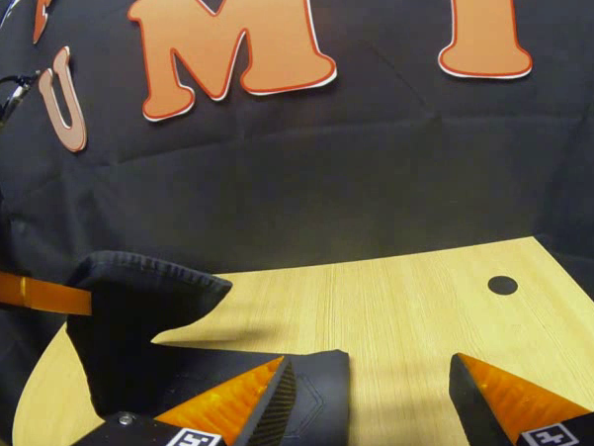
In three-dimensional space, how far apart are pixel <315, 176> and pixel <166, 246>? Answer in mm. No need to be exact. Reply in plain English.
Roughly 416 millimetres in a straight line.
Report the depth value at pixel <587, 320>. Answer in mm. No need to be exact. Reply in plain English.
Looks like 316 millimetres.
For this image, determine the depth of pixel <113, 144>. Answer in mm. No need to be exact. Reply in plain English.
Estimated at 582 millimetres.
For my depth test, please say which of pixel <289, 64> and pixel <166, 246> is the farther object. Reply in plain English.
Pixel <166, 246> is deeper.
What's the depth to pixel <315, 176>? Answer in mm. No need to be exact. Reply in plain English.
Maybe 542 millimetres.
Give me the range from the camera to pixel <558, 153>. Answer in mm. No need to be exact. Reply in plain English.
Somewhere near 429 millimetres.
